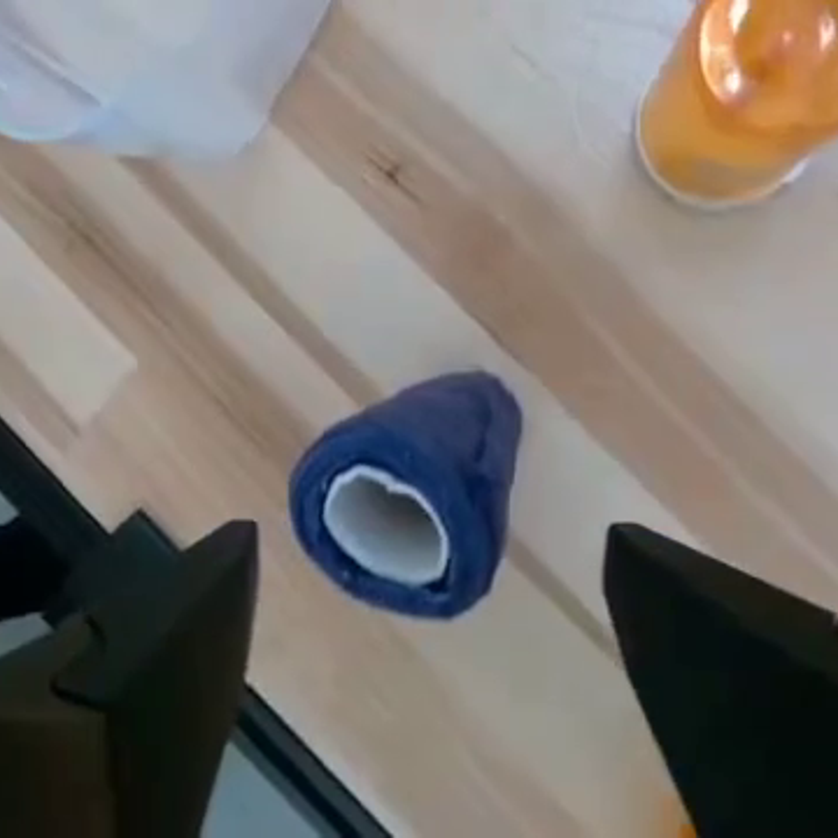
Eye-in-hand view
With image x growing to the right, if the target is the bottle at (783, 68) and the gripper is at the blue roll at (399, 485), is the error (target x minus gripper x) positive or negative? positive
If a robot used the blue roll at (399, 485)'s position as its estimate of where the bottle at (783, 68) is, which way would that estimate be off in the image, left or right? left
